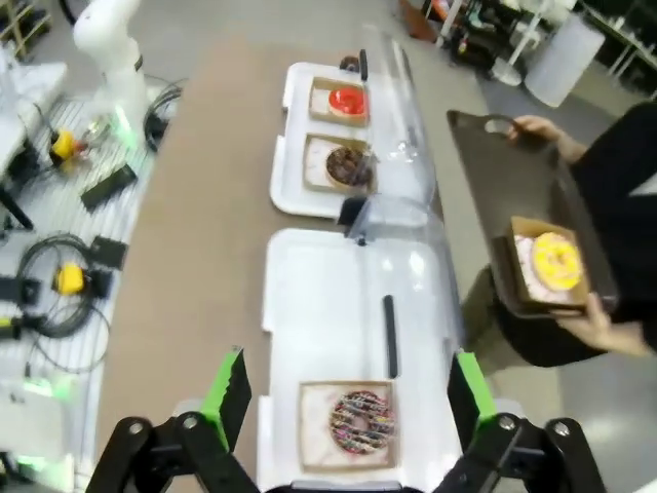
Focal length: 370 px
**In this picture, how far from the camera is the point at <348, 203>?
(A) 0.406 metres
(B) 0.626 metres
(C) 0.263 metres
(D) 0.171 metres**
B

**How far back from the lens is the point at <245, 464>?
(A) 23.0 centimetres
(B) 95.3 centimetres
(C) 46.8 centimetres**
C

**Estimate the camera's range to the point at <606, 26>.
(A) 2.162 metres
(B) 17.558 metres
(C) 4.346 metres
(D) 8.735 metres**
A

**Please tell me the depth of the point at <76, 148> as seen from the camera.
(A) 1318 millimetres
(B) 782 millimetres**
B

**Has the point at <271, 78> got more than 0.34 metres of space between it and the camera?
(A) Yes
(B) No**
A

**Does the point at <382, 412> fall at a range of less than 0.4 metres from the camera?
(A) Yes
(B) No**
B

